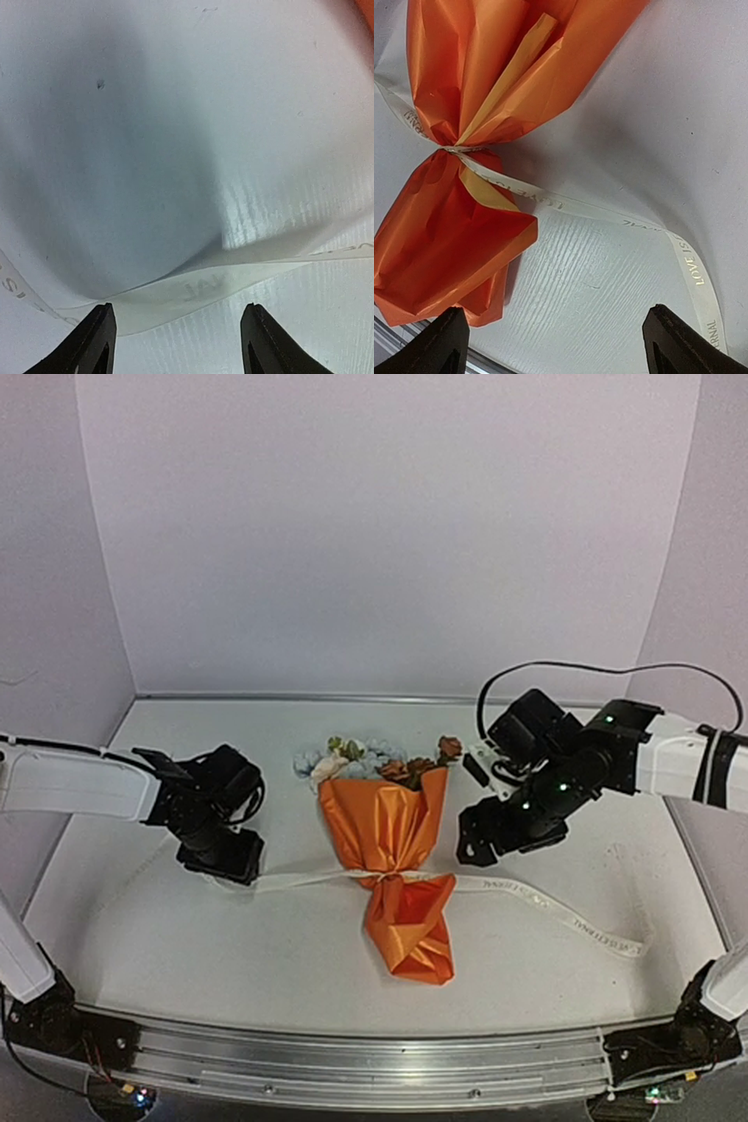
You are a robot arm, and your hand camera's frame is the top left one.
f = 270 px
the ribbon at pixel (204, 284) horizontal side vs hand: right
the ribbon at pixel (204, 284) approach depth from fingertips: 0.03 metres
